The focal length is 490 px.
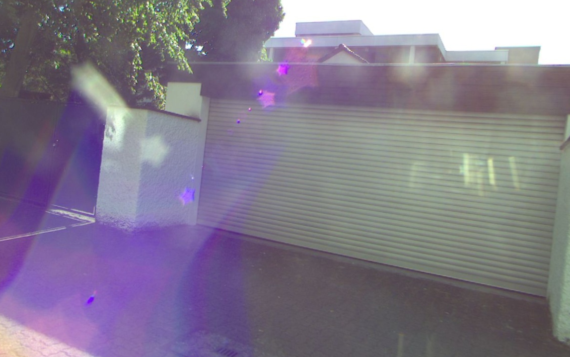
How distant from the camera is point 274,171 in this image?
8184 mm

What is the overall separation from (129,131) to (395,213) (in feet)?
13.5

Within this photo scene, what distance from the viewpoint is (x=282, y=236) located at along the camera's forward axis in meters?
8.09

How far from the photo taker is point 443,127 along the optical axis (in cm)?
725

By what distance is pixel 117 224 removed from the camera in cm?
721

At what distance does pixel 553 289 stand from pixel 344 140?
3176 mm

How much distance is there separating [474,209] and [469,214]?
0.29 ft

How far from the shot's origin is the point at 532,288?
269 inches

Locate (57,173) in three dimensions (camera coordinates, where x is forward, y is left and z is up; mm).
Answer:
(7820, 3829, 74)

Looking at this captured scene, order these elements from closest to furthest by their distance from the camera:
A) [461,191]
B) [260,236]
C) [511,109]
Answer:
1. [511,109]
2. [461,191]
3. [260,236]

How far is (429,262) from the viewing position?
7.26 m

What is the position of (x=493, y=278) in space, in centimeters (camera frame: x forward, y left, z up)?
(701, -270, -125)

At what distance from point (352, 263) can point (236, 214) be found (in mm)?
2105

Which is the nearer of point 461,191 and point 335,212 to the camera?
point 461,191

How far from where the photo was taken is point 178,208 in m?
8.11

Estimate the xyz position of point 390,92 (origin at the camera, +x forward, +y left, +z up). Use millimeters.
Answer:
(7172, -1455, 1168)

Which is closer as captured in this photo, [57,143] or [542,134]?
[542,134]

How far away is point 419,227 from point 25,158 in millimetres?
6629

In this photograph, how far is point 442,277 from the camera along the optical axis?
283 inches

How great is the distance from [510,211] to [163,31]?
5.33 m

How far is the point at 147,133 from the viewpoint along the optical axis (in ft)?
23.3

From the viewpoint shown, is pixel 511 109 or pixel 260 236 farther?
pixel 260 236

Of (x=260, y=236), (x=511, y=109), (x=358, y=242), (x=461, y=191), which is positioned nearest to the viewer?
(x=511, y=109)
